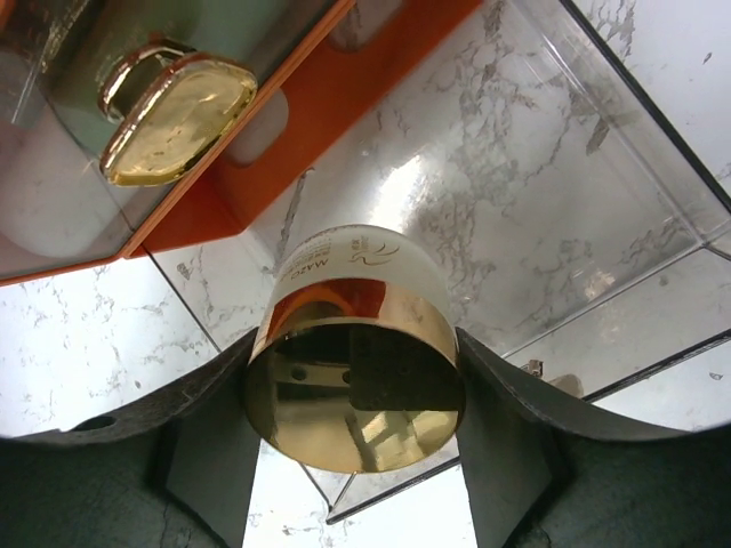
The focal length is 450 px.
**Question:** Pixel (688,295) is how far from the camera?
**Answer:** It's about 16.5 cm away.

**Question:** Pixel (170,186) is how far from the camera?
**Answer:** It's about 14.5 cm away.

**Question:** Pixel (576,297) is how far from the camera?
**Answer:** It's about 18.0 cm away.

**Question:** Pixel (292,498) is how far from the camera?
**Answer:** It's about 26.2 cm away.

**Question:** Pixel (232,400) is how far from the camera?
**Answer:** It's about 10.5 cm away.

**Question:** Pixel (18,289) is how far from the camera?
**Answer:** It's about 32.5 cm away.

